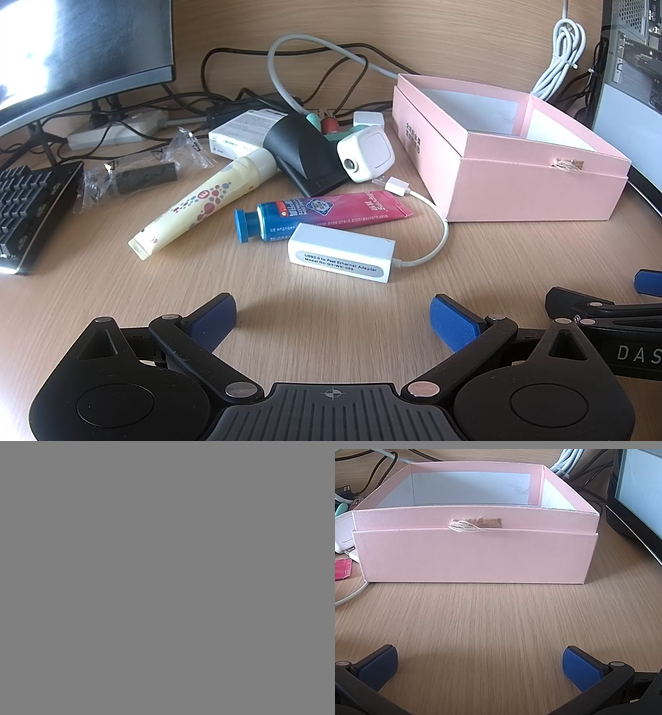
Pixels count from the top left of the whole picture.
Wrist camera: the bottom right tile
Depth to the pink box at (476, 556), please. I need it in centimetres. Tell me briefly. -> That's 19.9 centimetres.
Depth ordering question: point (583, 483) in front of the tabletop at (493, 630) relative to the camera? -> no
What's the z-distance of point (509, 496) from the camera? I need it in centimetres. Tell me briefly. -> 36.3 centimetres, roughly.
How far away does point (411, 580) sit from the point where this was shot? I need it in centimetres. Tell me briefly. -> The depth is 20.9 centimetres.
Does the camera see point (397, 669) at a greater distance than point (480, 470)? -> no
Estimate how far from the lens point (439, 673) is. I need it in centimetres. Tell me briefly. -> Estimated at 14.5 centimetres.
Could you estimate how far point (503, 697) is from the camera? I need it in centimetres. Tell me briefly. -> 13.5 centimetres from the camera.
